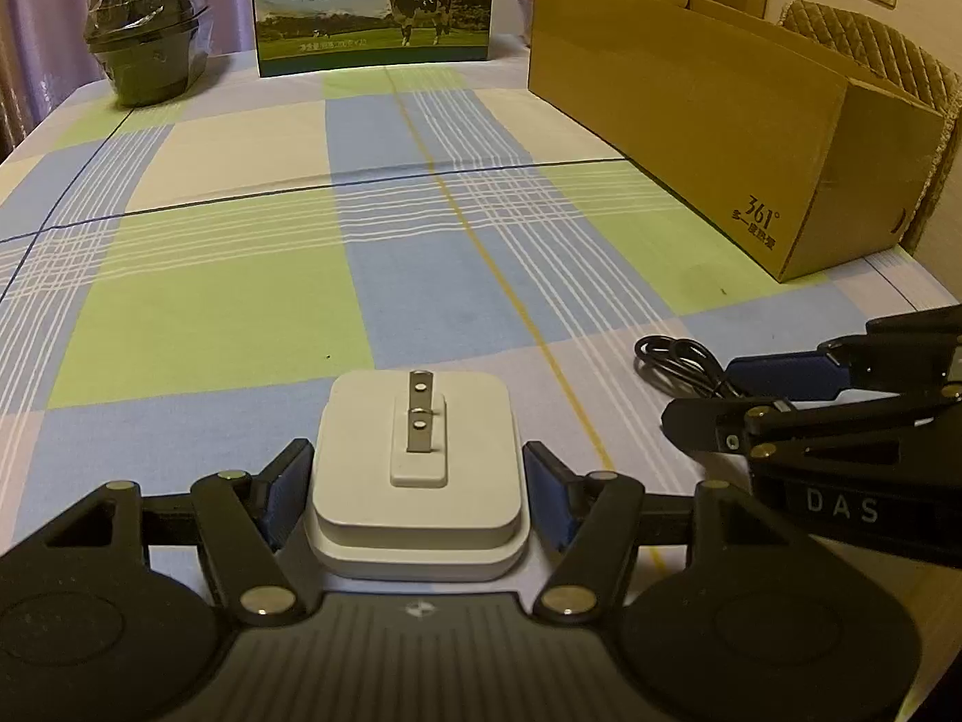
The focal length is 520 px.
direction to move the cardboard box located at (798,152) to reach the white charger, left or right: left
the cardboard box located at (798,152) is the destination; in depth from the camera, the white charger goes farther
For the cardboard box located at (798,152) versus the white charger in the camera frame, the vertical direction is up.
